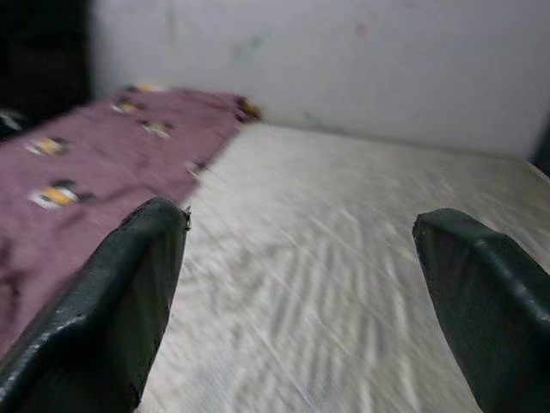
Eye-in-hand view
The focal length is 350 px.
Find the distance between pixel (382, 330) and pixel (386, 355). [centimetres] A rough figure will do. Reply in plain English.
Measured in 3D, the distance from pixel (382, 330) to pixel (386, 355) is 5cm.
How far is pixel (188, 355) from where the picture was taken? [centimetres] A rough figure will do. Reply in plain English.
Pixel (188, 355) is at a depth of 48cm.
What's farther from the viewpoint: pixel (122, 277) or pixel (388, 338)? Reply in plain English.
Looking at pixel (122, 277) and pixel (388, 338), the one further back is pixel (388, 338).
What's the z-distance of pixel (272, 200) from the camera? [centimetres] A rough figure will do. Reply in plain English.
Looking through the camera, pixel (272, 200) is about 86cm away.
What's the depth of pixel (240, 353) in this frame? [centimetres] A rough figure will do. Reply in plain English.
Relative to the camera, pixel (240, 353) sits at a depth of 49cm.
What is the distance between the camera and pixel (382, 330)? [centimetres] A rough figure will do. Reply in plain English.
From the viewpoint of this photo, pixel (382, 330) is 55cm away.
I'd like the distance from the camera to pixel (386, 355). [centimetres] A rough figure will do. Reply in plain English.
Pixel (386, 355) has a depth from the camera of 51cm.
